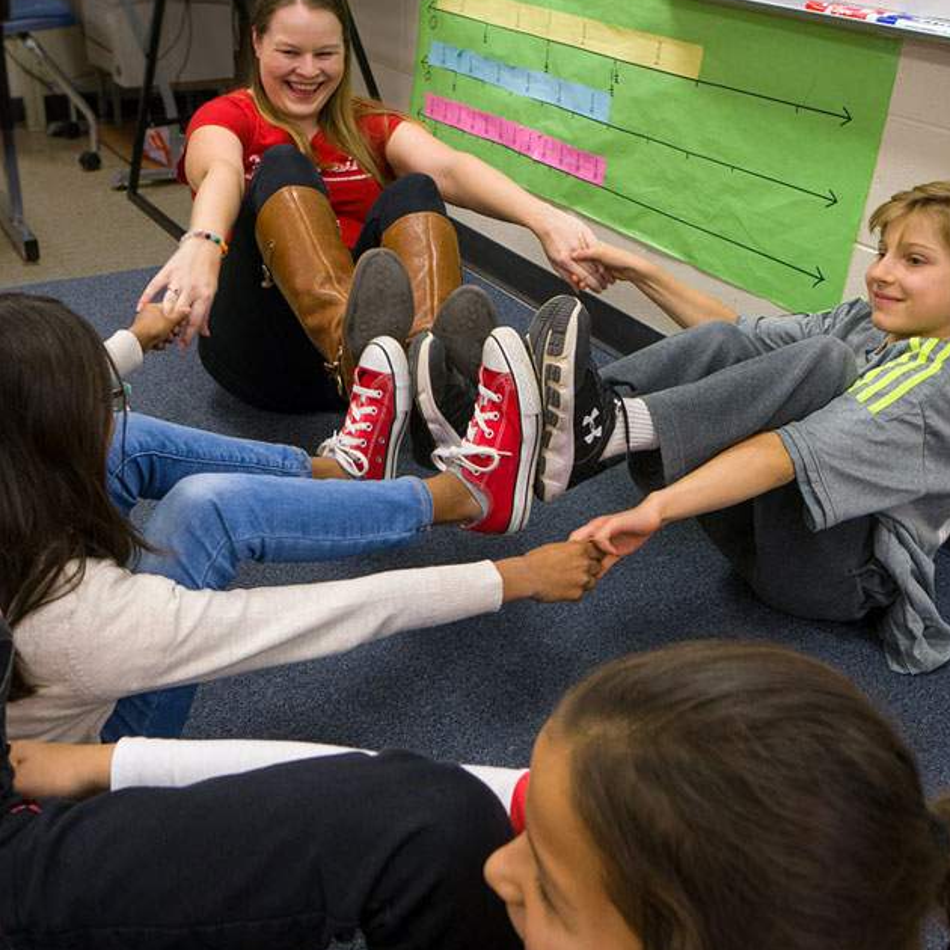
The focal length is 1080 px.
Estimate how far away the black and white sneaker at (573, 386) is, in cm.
146.0
